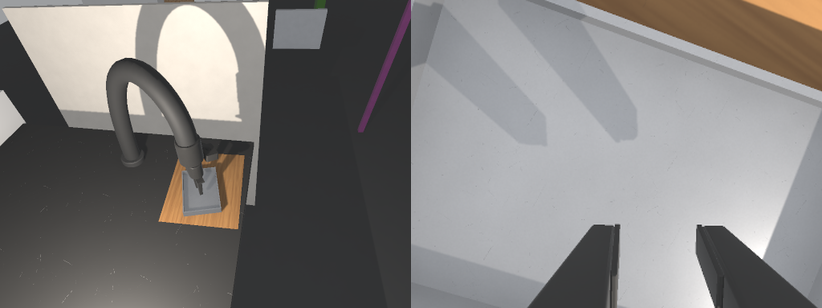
* **pixel (526, 205) distance from viewpoint:** 0.15 m.
* **depth reading for the tray at (581, 147):** 0.15 m.
* **pixel (438, 146) depth (from camera):** 0.15 m.
* **pixel (697, 283) distance to camera:** 0.16 m.
* **range to pixel (544, 37):** 0.14 m.
* **camera range to pixel (700, 196):** 0.15 m.
* **pixel (720, 173) camera depth:** 0.15 m.
